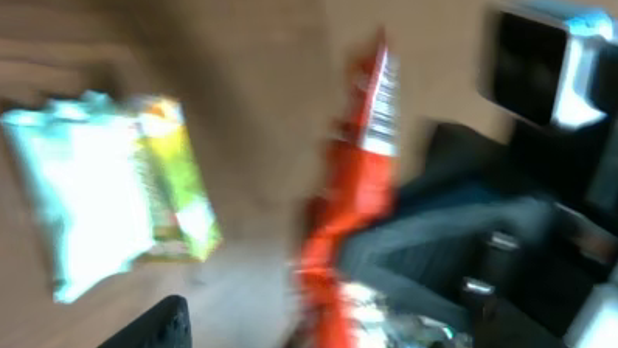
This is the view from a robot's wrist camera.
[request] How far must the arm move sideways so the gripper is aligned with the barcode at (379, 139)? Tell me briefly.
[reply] 0.016 metres to the right or so.
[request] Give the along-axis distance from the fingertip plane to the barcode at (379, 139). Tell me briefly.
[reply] Something like 0.074 metres.
